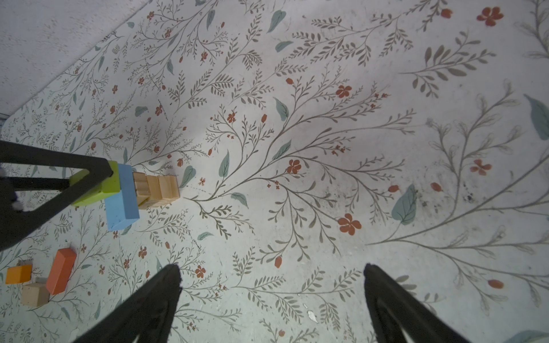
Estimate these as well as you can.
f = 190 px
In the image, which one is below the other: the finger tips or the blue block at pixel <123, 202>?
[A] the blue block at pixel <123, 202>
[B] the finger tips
[B]

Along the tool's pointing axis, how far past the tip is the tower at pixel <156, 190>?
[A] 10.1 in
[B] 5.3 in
[B]

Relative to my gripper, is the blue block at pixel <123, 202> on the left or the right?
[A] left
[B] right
[A]

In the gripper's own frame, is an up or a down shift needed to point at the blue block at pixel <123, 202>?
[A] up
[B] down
[B]

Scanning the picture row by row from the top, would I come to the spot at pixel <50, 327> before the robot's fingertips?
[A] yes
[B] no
[B]

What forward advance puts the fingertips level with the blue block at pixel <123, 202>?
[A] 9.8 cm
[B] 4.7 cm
[A]

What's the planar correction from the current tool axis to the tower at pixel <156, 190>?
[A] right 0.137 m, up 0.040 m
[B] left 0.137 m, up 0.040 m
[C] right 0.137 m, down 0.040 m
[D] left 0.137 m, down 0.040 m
[D]

